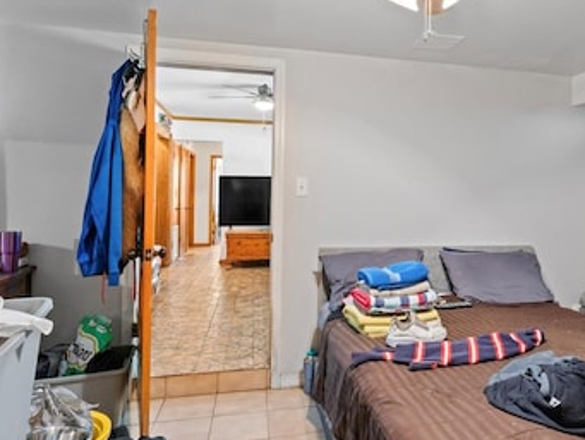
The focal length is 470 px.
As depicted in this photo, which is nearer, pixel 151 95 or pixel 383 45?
pixel 151 95

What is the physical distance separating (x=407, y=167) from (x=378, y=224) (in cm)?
49

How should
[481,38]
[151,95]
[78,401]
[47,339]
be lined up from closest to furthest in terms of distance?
[78,401], [151,95], [481,38], [47,339]

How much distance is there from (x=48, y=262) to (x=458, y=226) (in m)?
2.80

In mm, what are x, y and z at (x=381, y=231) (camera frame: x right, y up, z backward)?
(684, -77, -3409)

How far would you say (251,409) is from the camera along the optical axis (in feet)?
10.2

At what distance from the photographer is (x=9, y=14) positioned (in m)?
3.00

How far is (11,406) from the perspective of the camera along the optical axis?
100 cm

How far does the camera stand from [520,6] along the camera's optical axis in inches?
89.5

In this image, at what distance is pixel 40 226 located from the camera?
323 cm

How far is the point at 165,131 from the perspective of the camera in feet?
23.5

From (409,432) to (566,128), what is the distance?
323 cm

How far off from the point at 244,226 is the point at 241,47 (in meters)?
4.75

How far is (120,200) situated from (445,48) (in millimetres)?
2213

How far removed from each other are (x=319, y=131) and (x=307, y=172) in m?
0.31

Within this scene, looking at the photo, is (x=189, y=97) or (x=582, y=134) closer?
(x=582, y=134)

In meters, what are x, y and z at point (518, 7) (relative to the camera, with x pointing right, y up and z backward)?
(1.23, 1.16, -2.30)

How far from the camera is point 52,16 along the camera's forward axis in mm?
2990

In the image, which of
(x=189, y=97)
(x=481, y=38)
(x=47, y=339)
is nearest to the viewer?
(x=481, y=38)

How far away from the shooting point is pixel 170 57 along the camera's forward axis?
3.20 m

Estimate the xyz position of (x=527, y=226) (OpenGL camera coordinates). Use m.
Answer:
(1.92, -0.05, -3.52)

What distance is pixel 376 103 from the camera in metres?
3.37

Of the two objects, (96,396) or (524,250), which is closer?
(96,396)
